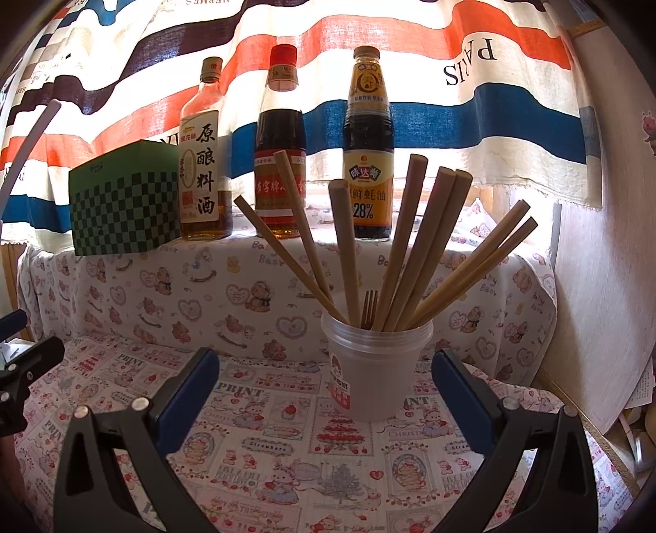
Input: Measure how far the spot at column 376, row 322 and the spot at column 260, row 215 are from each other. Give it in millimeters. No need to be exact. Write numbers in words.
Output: one hundred eighty-seven millimetres
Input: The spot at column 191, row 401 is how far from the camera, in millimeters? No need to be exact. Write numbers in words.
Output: seventy-six millimetres
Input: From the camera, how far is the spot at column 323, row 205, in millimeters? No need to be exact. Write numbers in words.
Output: three hundred sixty-three millimetres
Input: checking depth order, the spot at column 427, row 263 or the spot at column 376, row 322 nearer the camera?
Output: the spot at column 427, row 263
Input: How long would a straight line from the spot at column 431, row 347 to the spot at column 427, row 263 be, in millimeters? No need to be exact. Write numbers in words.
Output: two hundred sixteen millimetres
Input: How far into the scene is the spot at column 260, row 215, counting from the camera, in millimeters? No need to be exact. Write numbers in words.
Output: two hundred seventy-eight millimetres
